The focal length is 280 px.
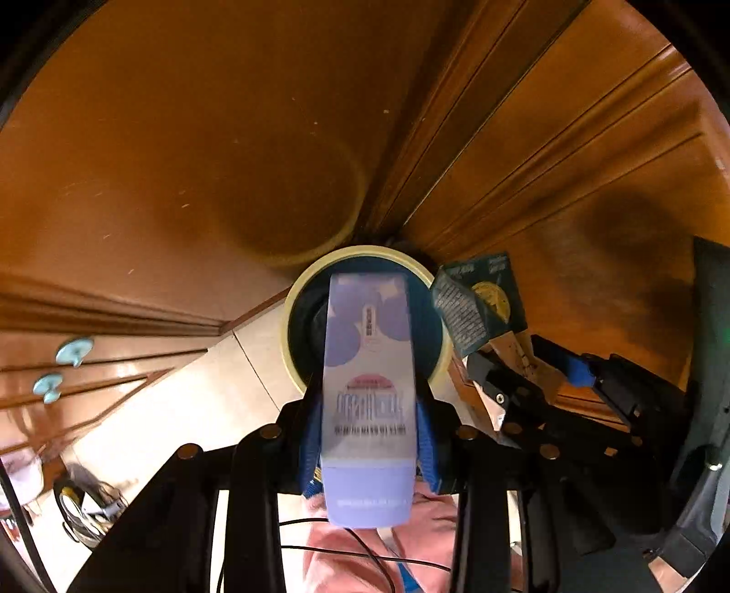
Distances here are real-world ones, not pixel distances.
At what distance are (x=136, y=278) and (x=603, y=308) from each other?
319 millimetres

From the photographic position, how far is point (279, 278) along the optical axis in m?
0.338

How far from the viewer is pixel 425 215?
32.6 cm

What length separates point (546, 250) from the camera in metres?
0.185

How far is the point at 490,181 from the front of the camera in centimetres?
20.0

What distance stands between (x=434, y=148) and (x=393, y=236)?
0.238 metres

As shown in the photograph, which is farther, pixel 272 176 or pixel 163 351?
pixel 163 351

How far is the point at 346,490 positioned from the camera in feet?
0.290

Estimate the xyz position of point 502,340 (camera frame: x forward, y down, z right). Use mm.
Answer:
(125, 16, 68)

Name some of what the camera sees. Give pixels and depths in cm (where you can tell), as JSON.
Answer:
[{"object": "floor", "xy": [191, 402], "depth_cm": 49.9}, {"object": "tall carton", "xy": [370, 402], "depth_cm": 9.7}, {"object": "milk carton", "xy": [479, 306], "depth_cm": 13.3}, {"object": "bin", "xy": [308, 322]}]

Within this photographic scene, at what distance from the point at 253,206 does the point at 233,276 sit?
109 mm

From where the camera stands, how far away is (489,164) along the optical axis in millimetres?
189

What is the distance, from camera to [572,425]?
0.208ft

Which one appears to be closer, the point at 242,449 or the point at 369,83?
the point at 242,449

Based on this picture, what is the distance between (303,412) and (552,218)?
0.663 ft

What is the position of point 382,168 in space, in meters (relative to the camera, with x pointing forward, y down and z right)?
(0.192, -0.104, 0.014)

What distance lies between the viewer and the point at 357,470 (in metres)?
0.087
